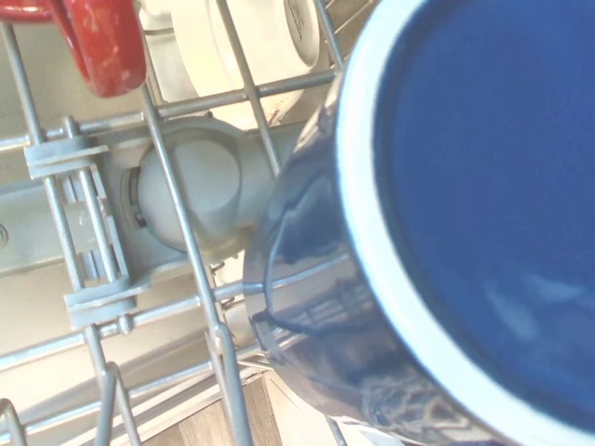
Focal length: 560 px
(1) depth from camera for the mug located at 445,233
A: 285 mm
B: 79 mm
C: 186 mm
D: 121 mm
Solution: B
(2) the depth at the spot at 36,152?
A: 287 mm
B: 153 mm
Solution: B
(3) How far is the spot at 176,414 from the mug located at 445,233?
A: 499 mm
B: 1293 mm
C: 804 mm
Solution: A
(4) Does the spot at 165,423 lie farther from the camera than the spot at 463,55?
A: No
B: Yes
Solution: B
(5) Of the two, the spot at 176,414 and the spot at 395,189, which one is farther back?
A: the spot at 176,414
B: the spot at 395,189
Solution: A
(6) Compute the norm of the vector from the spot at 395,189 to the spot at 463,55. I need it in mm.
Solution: 25 mm
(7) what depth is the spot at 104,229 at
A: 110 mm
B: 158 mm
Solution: B
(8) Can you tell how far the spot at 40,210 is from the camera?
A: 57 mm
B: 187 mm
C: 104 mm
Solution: B
